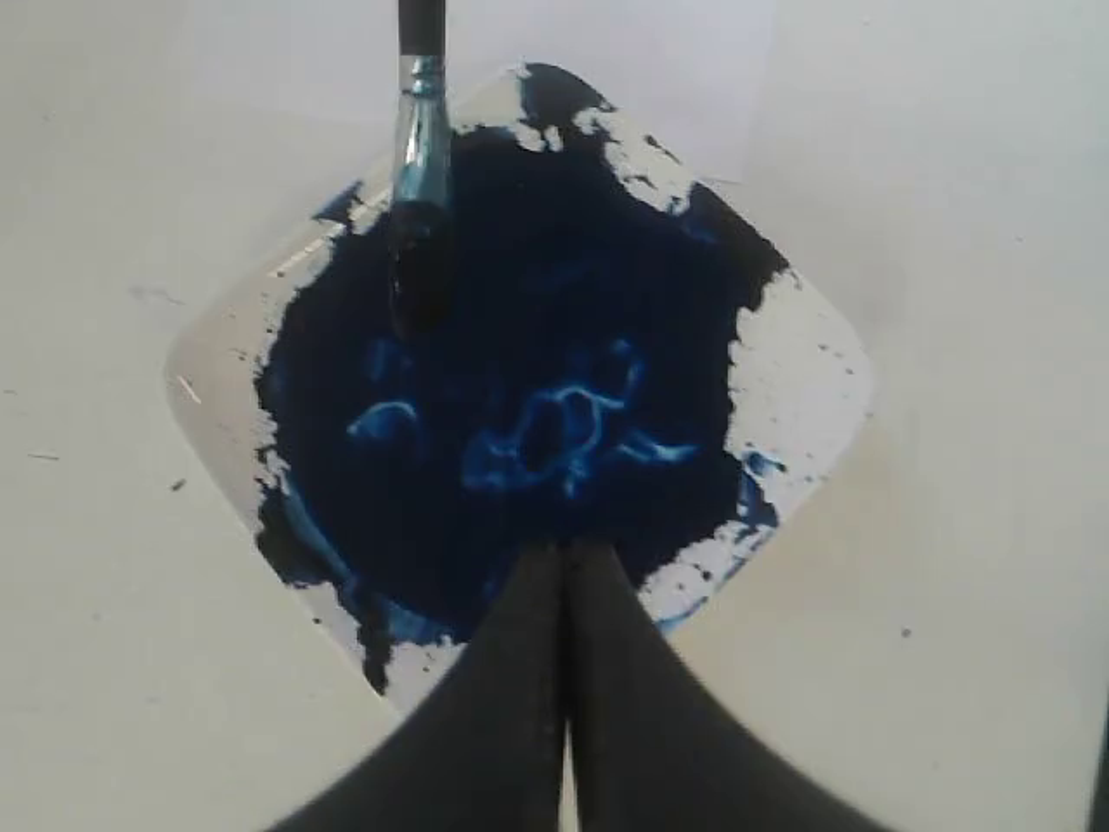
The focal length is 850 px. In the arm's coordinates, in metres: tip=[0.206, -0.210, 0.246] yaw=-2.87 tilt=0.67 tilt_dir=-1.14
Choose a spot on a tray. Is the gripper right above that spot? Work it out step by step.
Tray: at (815, 383)
Where the gripper would land: (628, 631)
Offset right in the picture ≈ 0.079 m
Offset up in the picture ≈ 0.096 m
Picture right, in the arm's axes = (cos(yaw), sin(yaw)) = (cos(-2.87), sin(-2.87)) = (-0.963, -0.268)
Picture up, in the arm's axes = (-sin(yaw), cos(yaw)) = (0.268, -0.963)
Move = offset right * picture right + offset up * picture up = 0.079 * (-0.963, -0.268) + 0.096 * (0.268, -0.963) = (-0.050, -0.114) m
Goal = tip + move = (0.206, -0.210) + (-0.050, -0.114) = (0.156, -0.324) m
Distance to move = sqrt((-0.050)^2 + (-0.114)^2) = 0.124 m
Lined up (within 0.02 m)? 0.124 >= 0.02, so no
